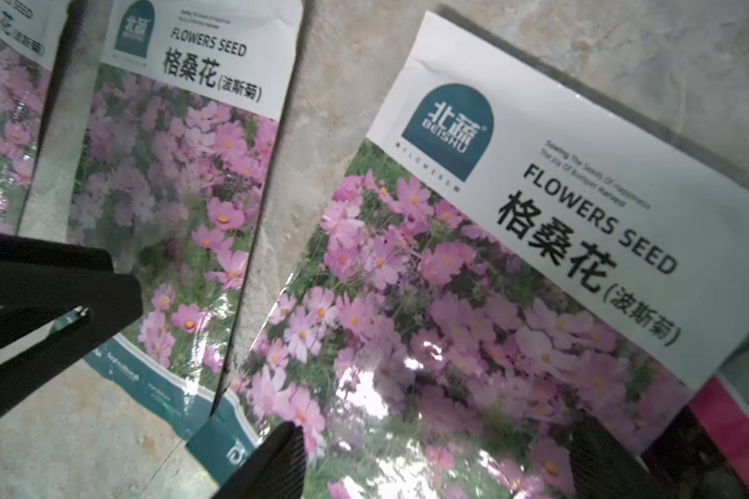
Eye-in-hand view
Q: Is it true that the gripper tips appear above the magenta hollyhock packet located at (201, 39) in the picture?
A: no
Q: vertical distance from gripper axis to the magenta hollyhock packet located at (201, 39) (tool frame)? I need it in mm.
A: 83 millimetres up
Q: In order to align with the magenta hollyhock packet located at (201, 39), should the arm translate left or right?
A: left
